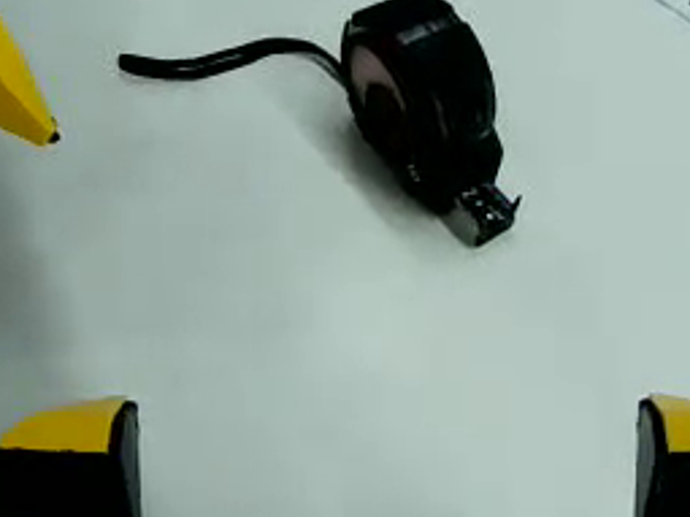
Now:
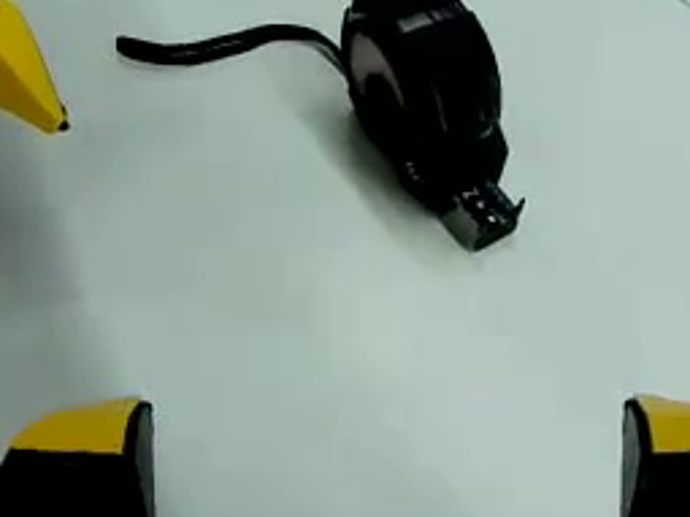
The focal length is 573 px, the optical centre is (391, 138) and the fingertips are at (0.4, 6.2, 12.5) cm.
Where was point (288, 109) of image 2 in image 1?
[289, 119]
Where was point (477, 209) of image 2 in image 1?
[476, 208]
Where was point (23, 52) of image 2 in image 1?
[12, 67]
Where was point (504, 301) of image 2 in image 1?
[505, 301]
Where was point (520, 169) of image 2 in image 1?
[516, 170]
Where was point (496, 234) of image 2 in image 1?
[495, 230]
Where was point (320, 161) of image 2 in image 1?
[323, 168]
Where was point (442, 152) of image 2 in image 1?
[441, 156]
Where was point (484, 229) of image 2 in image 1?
[483, 226]
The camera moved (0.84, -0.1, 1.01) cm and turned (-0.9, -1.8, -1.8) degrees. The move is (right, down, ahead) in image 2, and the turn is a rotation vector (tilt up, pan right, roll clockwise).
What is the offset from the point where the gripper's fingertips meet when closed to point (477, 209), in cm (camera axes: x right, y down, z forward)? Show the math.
Match in image 1: (476, 208)
Lens distortion: small
With the camera's turn undone = (476, 208) rotated by (0.9, 1.8, 1.8) degrees = (492, 202)
Parallax in x = 492 - 477 = 15 px
Pixels from centre = 492 - 391 = 101 px
Depth = (focal length * move right - pixels from centre * move ahead) / parallax = (573 * 0.84 - 101 * 1.01) / 15 = (481.32 - 102.01) / 15 = 379.31 / 15 = 25.3 cm
Right of the camera = (x - centre x) * depth / focal length = (477 - 391) * 25.3 / 573 = 3.8 cm
Down from the camera = (y - centre y) * depth / focal length = (209 - 138) * 25.3 / 573 = 3.1 cm
From the fingertips = (right, down, depth) - fingertips = (3.8, 3.1, 25.3) - (0.4, 6.2, 12.5) = (3.4, -3.1, 12.8) cm
Between the fingers? no
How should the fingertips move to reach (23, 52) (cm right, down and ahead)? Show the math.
Match in image 1: (12, 67)
Lens distortion: too large to triangulate
Estimated depth ~ 15.5 cm
Right of the camera ~ -11.8 cm
Down from the camera ~ -2.8 cm
From the fingertips = (right, down, depth) - fingertips = (-11.8, -2.8, 15.5) - (0.4, 6.2, 12.5) = (-12.2, -9.0, 3.0) cm
Between the fingers? no
